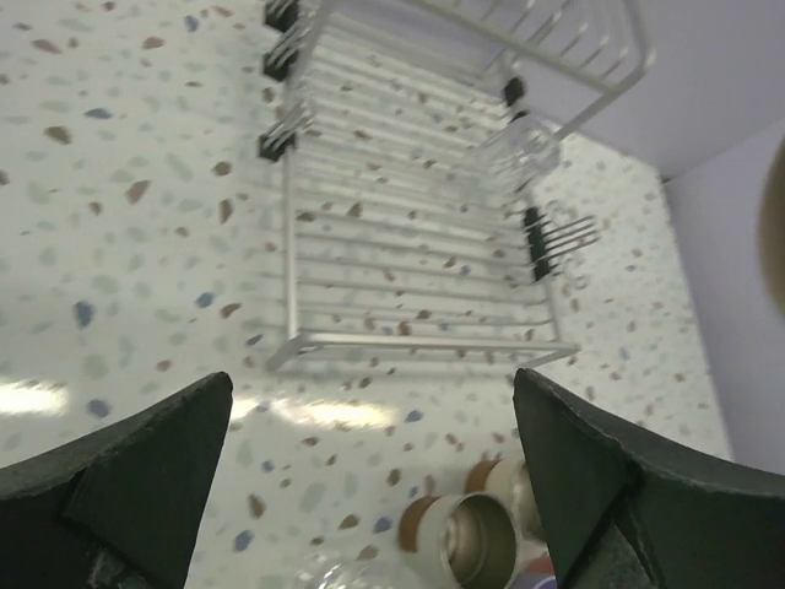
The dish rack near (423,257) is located 41 centimeters from the end effector's fingertips.
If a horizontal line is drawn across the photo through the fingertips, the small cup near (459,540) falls below it.
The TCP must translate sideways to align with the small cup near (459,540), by 6 centimeters to the right.
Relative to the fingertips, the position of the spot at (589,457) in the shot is lower.
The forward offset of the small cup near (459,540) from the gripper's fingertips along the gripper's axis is 4 centimeters.
